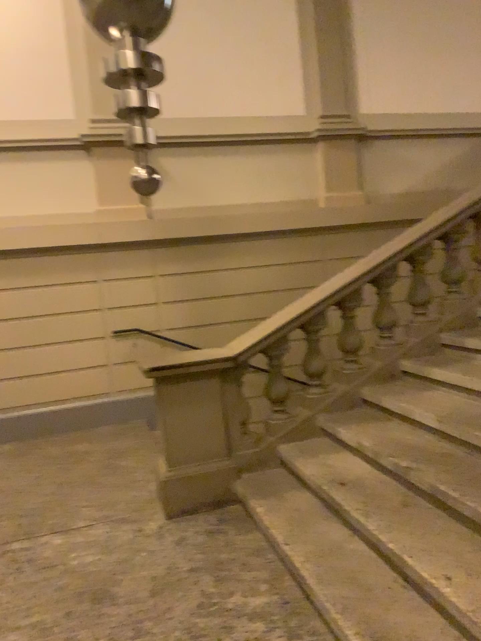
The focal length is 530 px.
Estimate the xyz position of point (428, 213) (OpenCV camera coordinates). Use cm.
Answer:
(137, -73, 384)

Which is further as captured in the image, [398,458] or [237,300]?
[237,300]

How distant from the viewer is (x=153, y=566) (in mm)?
2740

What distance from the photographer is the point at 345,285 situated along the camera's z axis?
3.72 m

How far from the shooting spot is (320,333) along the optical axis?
3719 mm

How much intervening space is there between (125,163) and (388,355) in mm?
2238

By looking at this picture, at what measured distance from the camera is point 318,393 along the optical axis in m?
3.71

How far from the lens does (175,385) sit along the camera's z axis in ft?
11.0

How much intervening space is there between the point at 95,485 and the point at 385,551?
2.39 metres

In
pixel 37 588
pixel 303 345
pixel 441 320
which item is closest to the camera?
pixel 37 588

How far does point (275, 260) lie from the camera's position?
3.72m

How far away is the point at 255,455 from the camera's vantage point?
356 cm

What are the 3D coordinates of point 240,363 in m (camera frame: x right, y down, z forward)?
(0.01, 0.33, 3.50)

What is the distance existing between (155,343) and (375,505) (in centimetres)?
181

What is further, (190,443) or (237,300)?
(237,300)

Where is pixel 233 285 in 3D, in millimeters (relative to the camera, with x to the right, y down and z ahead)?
(-45, -196, 3713)

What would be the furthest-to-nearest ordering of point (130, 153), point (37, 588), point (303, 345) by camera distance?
point (303, 345)
point (130, 153)
point (37, 588)

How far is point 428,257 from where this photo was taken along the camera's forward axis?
3984 mm

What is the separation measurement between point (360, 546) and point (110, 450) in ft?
9.09

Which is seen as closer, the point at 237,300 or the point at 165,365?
the point at 165,365

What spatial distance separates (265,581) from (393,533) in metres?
0.67

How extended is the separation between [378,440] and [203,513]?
1.16m

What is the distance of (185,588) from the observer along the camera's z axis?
2.52 metres
